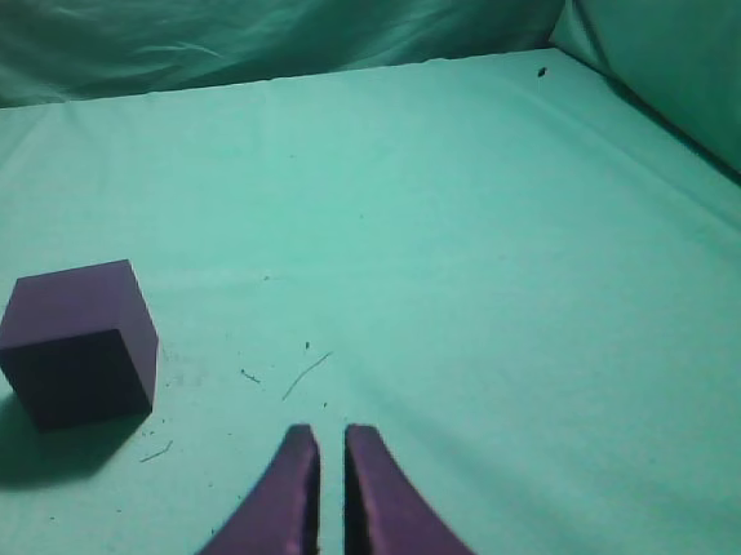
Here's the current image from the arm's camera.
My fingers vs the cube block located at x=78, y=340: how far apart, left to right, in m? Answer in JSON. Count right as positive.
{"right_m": -0.101}
